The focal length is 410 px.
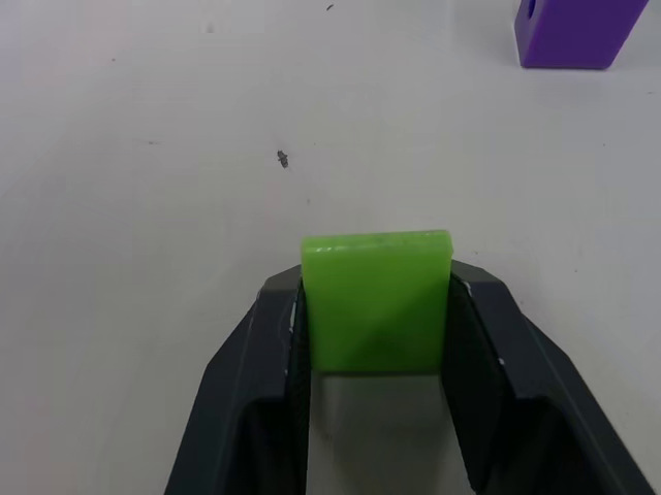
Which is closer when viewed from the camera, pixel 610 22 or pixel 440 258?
pixel 440 258

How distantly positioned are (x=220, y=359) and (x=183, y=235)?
0.205 ft

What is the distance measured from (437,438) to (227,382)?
0.048 meters

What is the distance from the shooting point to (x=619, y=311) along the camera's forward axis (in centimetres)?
9.7

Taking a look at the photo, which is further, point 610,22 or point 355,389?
point 610,22

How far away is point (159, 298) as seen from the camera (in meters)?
0.107

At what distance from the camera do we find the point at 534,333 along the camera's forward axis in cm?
6.4

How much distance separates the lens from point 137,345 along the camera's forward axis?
3.94 inches

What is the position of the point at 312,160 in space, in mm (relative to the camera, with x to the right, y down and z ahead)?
(-6, -27, 129)

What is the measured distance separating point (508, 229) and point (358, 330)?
0.055 meters

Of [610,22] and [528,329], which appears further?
[610,22]

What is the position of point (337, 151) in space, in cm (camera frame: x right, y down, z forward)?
(0.2, -3.0, 13.1)

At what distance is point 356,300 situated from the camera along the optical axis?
0.080 meters

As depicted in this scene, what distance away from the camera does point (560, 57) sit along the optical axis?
0.140 m

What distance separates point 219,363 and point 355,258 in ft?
0.102

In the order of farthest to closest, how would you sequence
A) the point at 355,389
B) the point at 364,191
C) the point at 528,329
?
1. the point at 364,191
2. the point at 355,389
3. the point at 528,329

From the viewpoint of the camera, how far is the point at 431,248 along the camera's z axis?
0.253ft

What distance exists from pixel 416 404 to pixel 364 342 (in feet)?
0.063

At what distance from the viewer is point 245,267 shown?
0.110m

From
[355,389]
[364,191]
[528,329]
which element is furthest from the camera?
[364,191]

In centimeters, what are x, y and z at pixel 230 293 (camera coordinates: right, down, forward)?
(-2.6, 1.3, 10.6)

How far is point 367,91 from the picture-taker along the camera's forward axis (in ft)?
0.477
